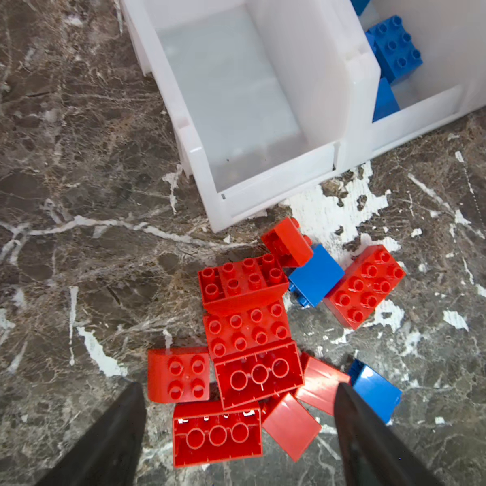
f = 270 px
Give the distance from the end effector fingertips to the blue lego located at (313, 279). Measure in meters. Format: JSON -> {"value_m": 0.139}
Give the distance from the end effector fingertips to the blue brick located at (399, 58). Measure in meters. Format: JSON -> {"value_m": 0.280}
